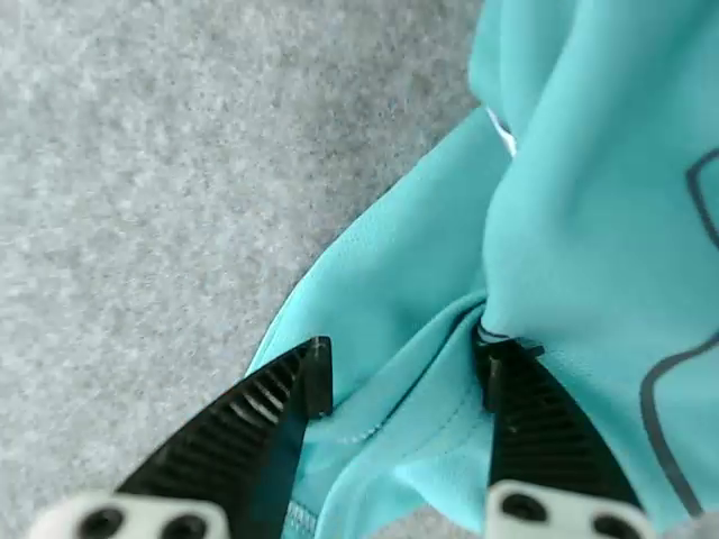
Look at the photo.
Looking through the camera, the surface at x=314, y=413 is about 0.123 meters away.
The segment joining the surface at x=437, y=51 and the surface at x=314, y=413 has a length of 0.092 meters.
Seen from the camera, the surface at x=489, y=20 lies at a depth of 0.118 meters.
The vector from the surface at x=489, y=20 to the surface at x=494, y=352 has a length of 0.076 meters.
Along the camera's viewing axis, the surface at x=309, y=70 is 0.131 meters out.
